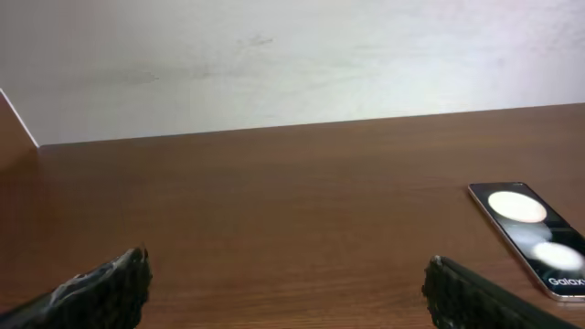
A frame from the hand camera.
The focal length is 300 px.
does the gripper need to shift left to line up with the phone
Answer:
No.
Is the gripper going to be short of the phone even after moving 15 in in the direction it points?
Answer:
No.
